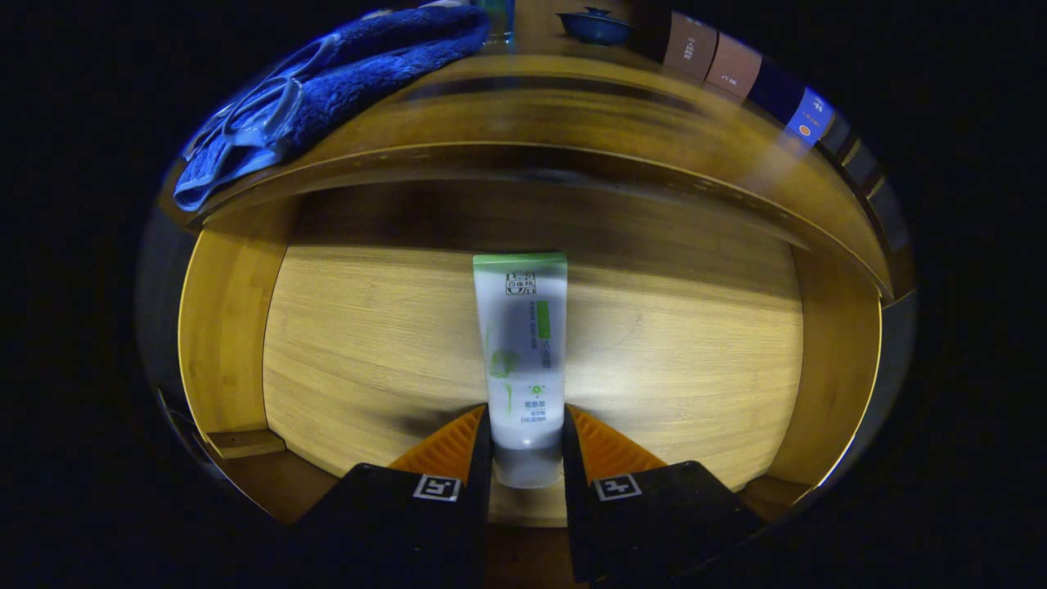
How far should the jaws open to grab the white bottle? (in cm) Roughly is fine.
4 centimeters
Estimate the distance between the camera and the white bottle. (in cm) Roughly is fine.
12 centimeters
